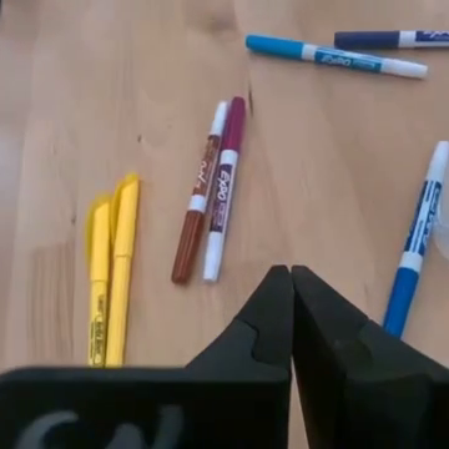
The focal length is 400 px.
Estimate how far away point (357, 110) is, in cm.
29.1
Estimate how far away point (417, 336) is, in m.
0.22
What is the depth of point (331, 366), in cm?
6.6
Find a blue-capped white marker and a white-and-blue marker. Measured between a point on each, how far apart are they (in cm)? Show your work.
Blue-capped white marker: pixel (281, 48), depth ≈ 31.6 cm
White-and-blue marker: pixel (349, 39), depth ≈ 30.9 cm
Gap in the image plane ≈ 5.3 cm
Depth gap = 31.6 − 30.9 = 0.7 cm
Straight-line distance = √(gap in the image plane² + depth gap²) = √(5.3² + 0.7²) = 5.3 cm
